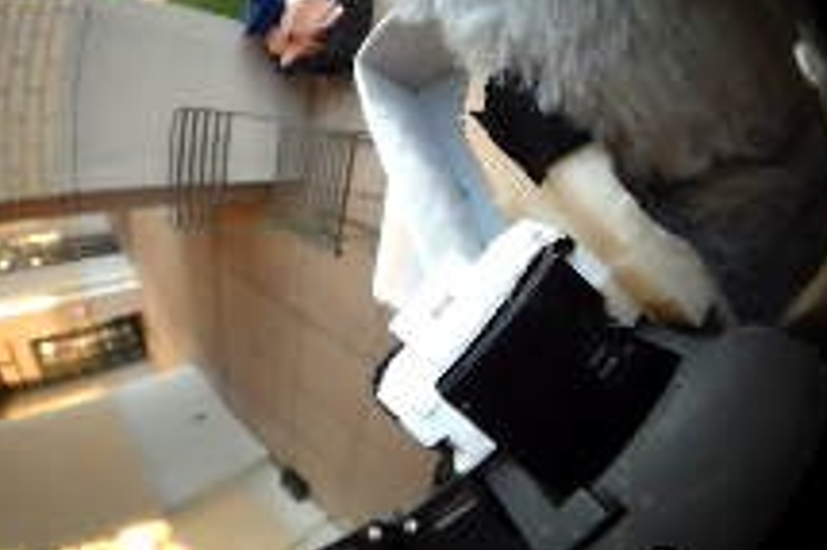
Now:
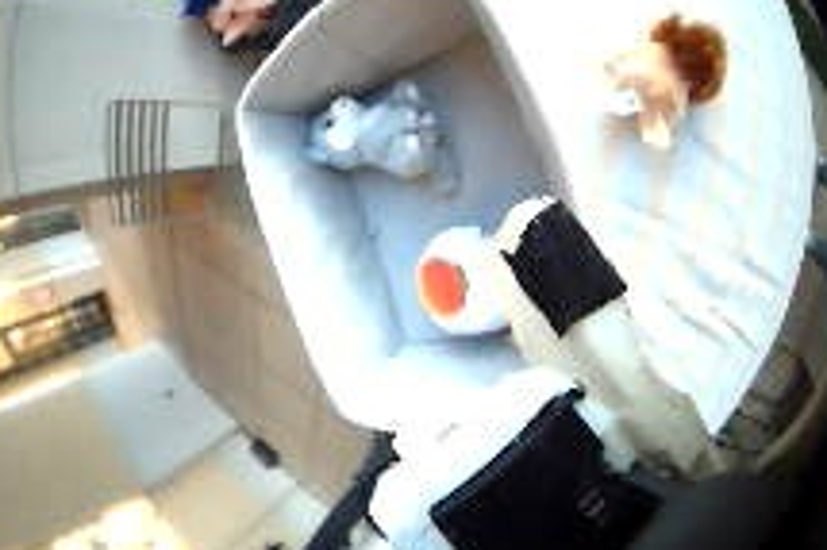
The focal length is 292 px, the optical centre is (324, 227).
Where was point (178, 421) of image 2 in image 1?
[207, 445]
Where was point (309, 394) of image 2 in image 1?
[351, 421]
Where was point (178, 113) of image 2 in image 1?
[240, 126]
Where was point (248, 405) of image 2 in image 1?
[281, 434]
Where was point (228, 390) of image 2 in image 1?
[262, 418]
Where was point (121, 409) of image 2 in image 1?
[148, 429]
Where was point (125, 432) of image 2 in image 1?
[150, 452]
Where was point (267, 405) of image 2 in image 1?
[301, 434]
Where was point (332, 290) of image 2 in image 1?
[444, 229]
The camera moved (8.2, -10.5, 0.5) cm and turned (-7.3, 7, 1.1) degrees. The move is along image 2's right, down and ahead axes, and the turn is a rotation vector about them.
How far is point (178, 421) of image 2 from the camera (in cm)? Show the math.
Match in image 1: (207, 445)
Lens distortion: too large to triangulate
Estimated depth ≈ 280.5 cm
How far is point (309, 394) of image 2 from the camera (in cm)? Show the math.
Match in image 1: (351, 421)
Lens distortion: too large to triangulate
Estimated depth ≈ 187.5 cm
